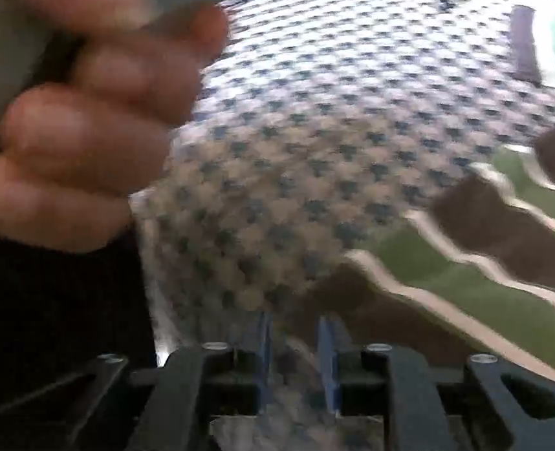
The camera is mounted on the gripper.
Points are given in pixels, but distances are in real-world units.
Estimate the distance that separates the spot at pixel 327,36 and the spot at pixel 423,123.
0.159 m
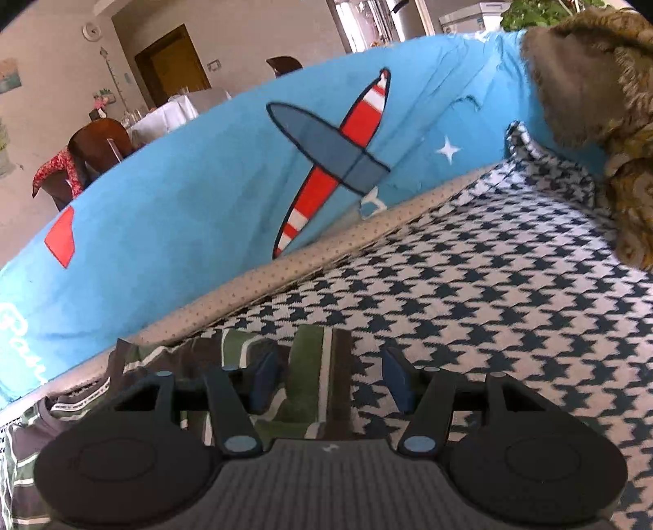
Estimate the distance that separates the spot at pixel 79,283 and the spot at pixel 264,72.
3.751 m
